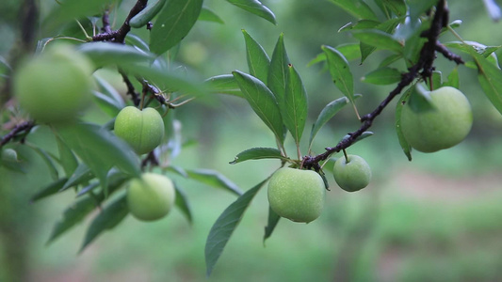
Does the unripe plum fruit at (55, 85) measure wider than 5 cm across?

No

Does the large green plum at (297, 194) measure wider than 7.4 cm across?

No

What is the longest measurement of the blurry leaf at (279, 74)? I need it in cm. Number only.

7.4

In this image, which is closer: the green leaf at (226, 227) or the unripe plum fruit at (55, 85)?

unripe plum fruit

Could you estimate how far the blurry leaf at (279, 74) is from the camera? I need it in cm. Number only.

42.3

